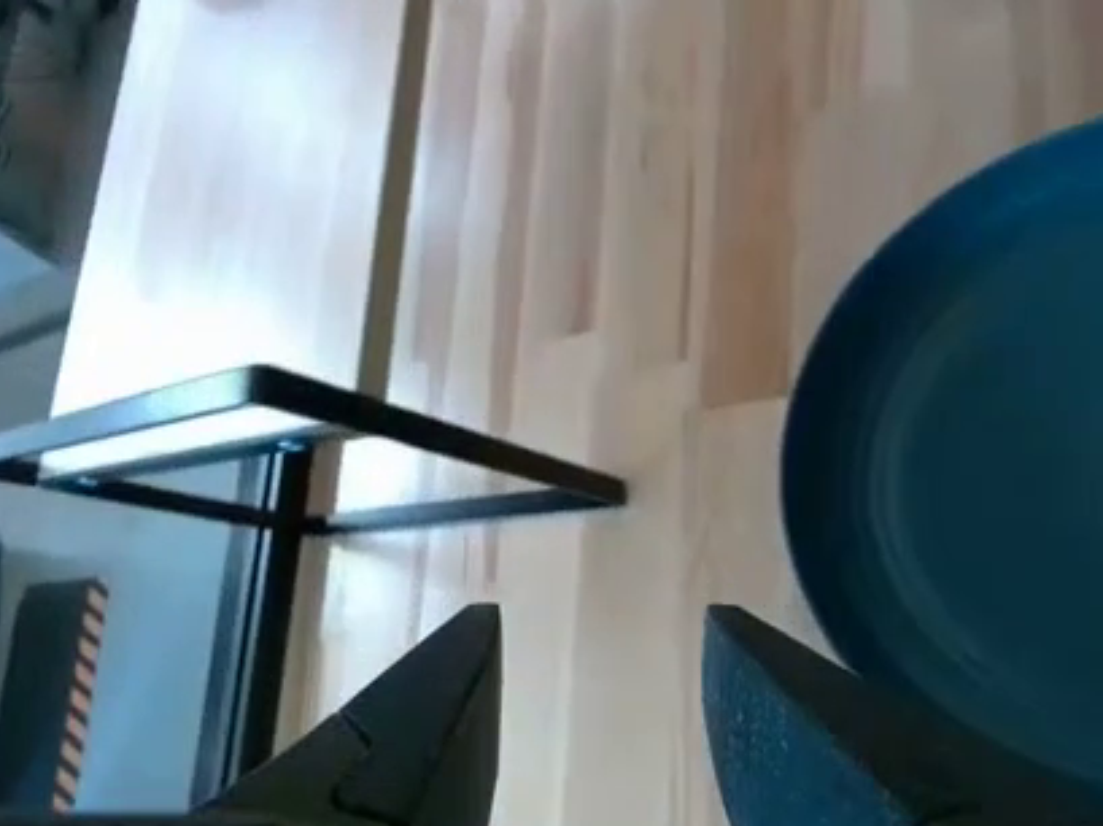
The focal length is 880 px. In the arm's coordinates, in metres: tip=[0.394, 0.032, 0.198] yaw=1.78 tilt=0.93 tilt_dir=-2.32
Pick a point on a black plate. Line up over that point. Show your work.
Black plate: at (1088, 460)
Spot straight below the gripper: (985, 745)
Offset right in the image ≈ 0.042 m
Offset up in the image ≈ 0.079 m
Image right, in the arm's axes = (cos(yaw), sin(yaw)) = (cos(1.78), sin(1.78)) = (-0.208, 0.978)
Image up, in the arm's axes = (-sin(yaw), cos(yaw)) = (-0.978, -0.208)
Move = offset right · image right + offset up · image up = 0.042 · (-0.208, 0.978) + 0.079 · (-0.978, -0.208) = (-0.086, 0.025) m
Goal = tip + move = (0.394, 0.032) + (-0.086, 0.025) = (0.308, 0.057) m
Length of the move = √((-0.086)² + 0.025²) = 0.090 m
Lined up to begin with (within 0.02 m)? 0.090 ≥ 0.02, so no
